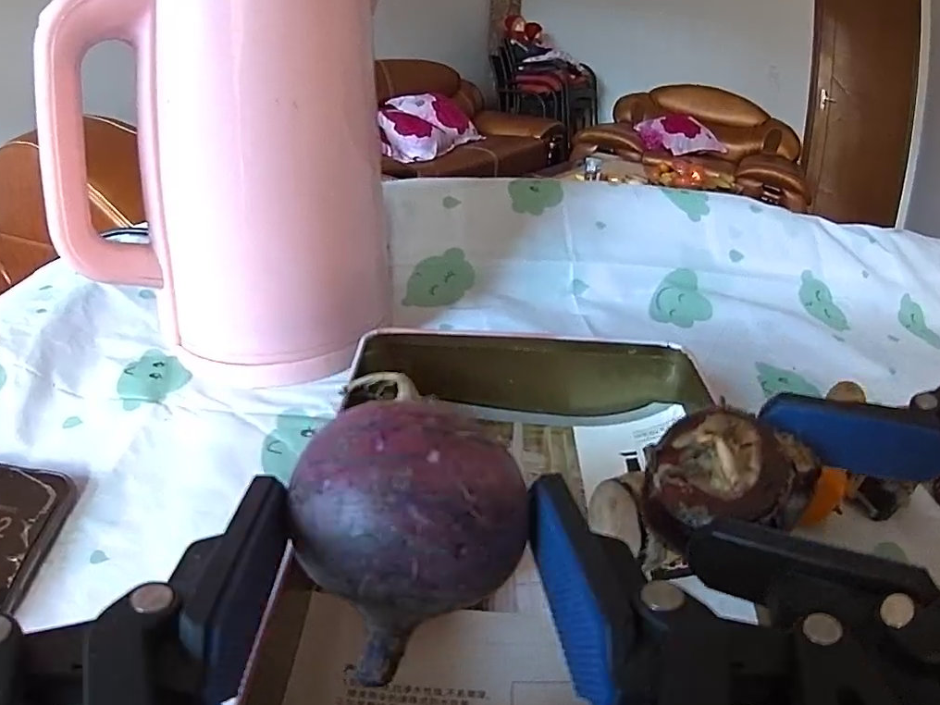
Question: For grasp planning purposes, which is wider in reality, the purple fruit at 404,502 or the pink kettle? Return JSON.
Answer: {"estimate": "pink kettle"}

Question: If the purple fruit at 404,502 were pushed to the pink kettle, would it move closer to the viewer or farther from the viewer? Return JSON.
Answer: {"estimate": "farther"}

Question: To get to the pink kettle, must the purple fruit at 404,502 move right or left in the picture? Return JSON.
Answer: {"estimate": "left"}

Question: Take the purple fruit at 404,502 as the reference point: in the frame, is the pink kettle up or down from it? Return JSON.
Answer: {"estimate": "up"}

